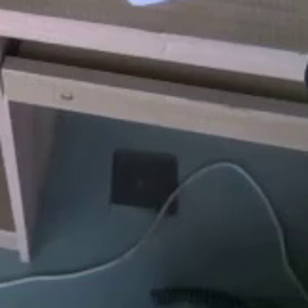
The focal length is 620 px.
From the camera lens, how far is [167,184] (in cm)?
112.0

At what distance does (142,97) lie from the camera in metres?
0.513

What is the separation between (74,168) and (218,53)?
0.736 meters

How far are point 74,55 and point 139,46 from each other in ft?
0.346

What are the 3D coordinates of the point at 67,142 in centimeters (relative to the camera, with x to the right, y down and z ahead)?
(-16.1, -2.0, 114.1)

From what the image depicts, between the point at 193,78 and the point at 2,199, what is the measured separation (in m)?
0.528

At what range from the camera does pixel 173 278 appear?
106.5 centimetres

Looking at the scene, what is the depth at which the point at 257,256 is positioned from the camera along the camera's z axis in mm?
1104

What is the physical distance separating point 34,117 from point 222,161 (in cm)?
49.2

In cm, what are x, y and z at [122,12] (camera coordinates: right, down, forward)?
(-2.1, -9.1, 40.1)

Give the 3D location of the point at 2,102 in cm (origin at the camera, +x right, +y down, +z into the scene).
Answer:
(-14.0, -4.6, 56.2)

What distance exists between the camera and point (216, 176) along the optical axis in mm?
1154

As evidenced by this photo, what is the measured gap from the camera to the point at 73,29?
40.0 cm

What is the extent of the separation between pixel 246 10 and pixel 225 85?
0.366 feet

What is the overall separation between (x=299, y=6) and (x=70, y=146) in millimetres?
759

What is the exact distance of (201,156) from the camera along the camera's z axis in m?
1.166

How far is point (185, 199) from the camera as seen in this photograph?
3.699ft

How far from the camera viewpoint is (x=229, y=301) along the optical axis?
3.479 ft
